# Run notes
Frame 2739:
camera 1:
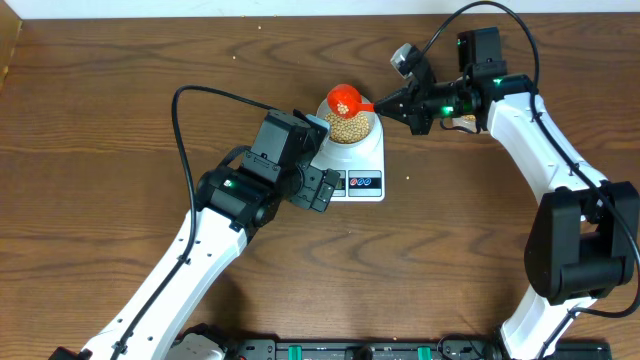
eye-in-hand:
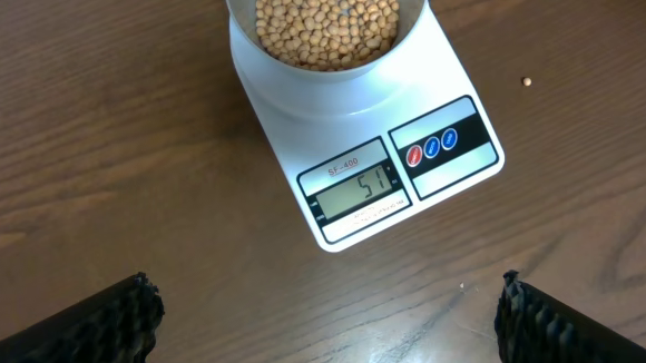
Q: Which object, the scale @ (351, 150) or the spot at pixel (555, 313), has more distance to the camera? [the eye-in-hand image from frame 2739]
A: Looks like the scale @ (351, 150).
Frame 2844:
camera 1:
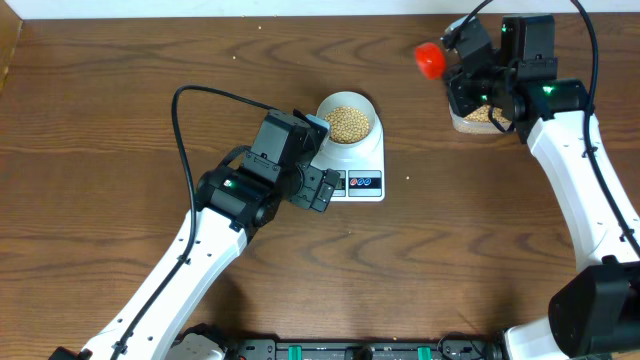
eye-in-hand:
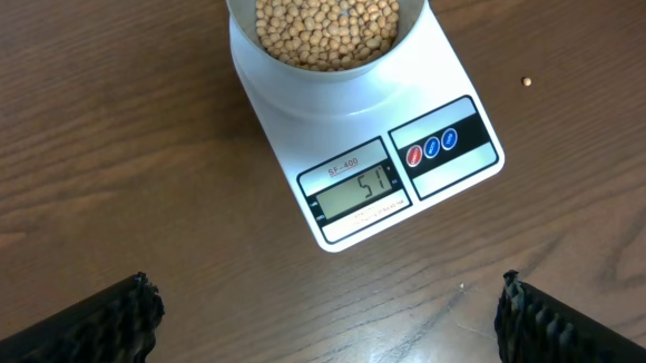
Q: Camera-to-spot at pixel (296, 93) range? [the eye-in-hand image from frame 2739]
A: The spot at pixel (296, 93) sits about 9.4 inches away.
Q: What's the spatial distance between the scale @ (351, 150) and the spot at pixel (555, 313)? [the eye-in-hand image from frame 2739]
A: Around 7.5 inches.
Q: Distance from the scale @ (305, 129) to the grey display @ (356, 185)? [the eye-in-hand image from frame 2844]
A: The distance is about 2.1 inches.
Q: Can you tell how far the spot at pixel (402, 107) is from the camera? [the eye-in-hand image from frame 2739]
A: Depth: 10.2 inches.
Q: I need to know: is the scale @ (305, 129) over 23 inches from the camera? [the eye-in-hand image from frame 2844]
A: No
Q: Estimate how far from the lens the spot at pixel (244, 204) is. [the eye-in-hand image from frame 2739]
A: I'd say 10.9 inches.
